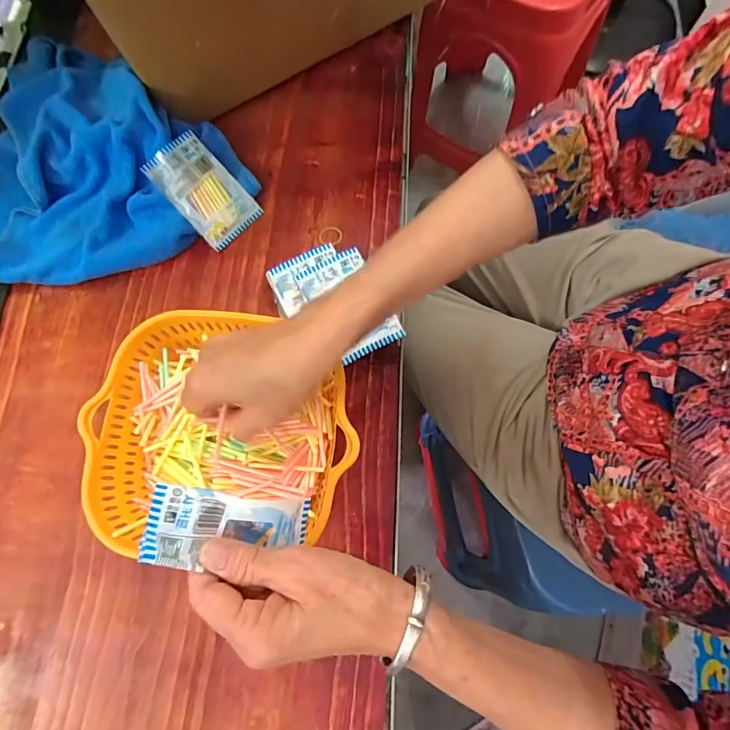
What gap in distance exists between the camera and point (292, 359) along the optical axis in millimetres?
267

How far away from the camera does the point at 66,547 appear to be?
394 millimetres

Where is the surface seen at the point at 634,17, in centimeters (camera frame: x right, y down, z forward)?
(73.0, -94.2, 118.1)

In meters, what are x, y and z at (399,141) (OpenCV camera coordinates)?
(0.038, -0.247, 0.483)

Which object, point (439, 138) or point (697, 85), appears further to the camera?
point (439, 138)

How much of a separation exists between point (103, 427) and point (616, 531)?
1.350ft

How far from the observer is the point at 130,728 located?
35.4 cm

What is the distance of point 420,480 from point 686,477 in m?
0.740

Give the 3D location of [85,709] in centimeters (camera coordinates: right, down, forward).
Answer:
(-23.0, 28.3, 35.8)

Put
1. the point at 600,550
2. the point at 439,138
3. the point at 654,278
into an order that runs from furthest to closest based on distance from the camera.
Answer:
the point at 439,138 → the point at 654,278 → the point at 600,550

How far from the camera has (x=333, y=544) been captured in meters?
0.377

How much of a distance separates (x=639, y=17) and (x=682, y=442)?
148.3 cm

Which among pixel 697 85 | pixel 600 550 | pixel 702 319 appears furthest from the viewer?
pixel 600 550

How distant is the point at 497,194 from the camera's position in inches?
10.27

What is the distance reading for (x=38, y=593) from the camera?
383 millimetres

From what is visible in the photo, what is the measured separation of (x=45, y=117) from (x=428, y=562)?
93.8 cm

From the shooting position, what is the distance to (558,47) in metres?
0.769

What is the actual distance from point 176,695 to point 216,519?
21.8 cm

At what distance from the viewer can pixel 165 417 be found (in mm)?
379

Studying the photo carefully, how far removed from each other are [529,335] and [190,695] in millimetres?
465

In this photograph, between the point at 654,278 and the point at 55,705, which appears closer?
the point at 55,705

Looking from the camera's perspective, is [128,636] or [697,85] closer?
[697,85]

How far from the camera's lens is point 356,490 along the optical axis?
0.393 metres
